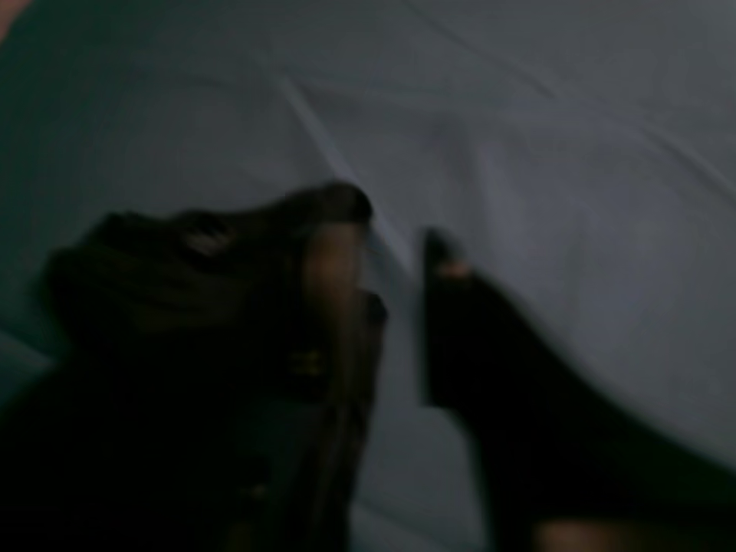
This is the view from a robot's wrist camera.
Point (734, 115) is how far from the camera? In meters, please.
0.220 meters
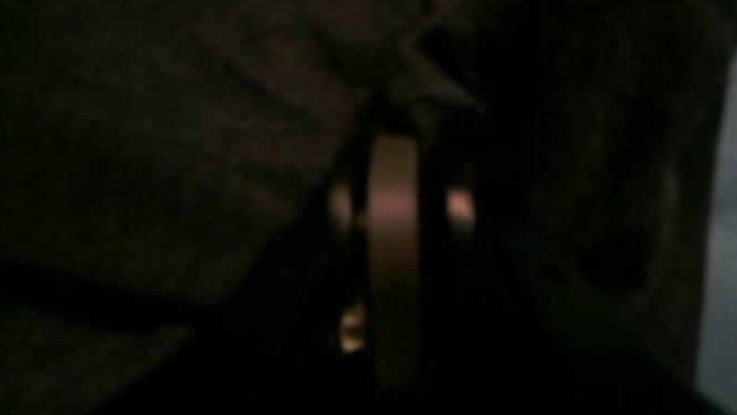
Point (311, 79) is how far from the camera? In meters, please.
0.137 meters
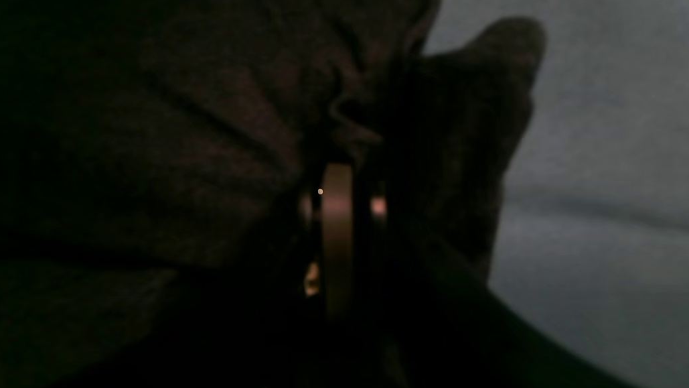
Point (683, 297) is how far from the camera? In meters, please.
0.125 meters
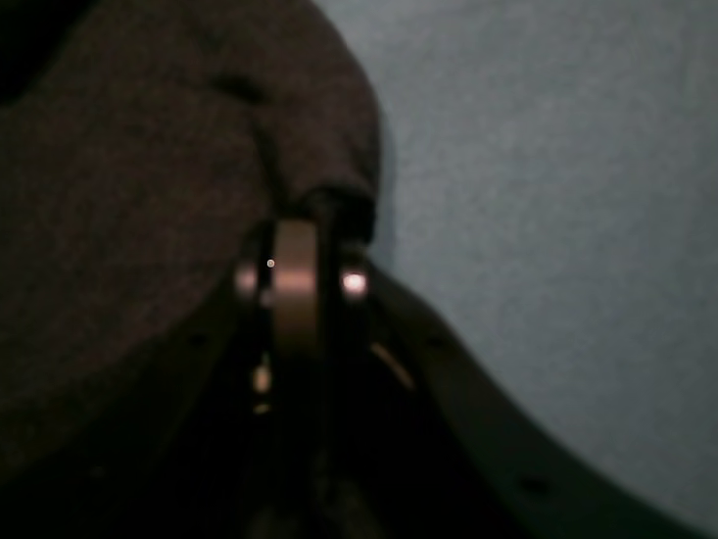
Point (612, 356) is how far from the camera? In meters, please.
0.101 meters
